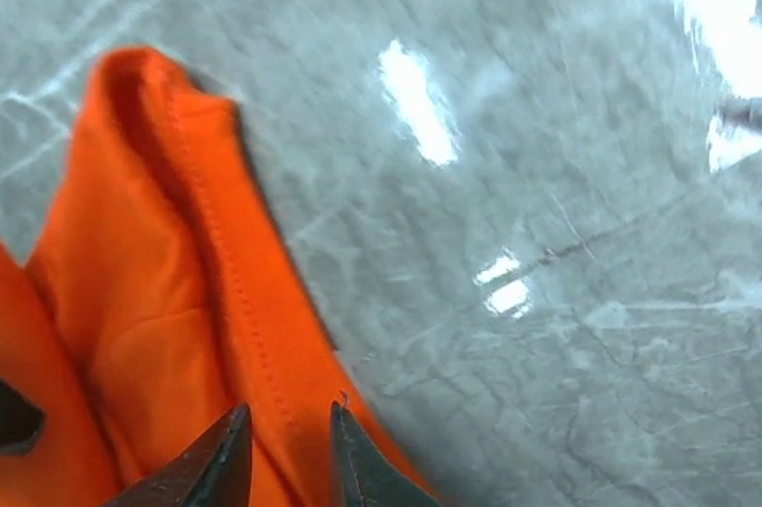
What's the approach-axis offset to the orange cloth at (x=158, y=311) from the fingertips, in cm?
3.8 centimeters along the approach axis.
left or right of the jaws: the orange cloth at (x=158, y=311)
Confirmed: left.
